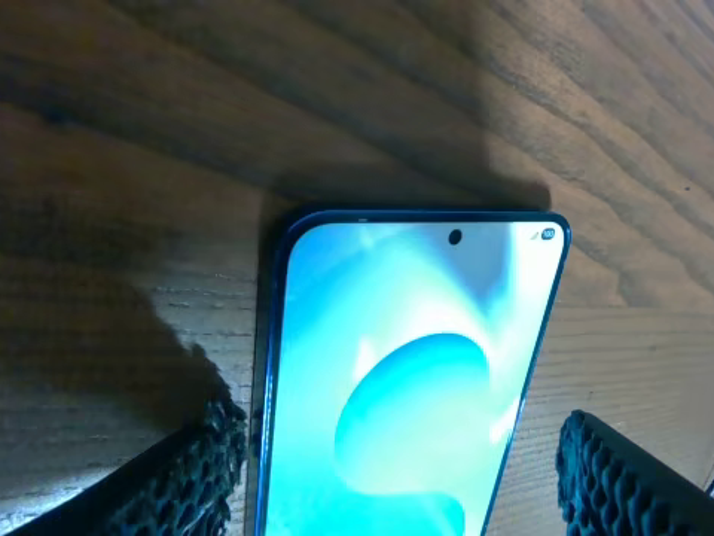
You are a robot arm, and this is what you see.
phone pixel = 409,371
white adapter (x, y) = Not in this picture
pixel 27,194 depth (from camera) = 2.7 in
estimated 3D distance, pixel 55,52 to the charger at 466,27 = No charger in view
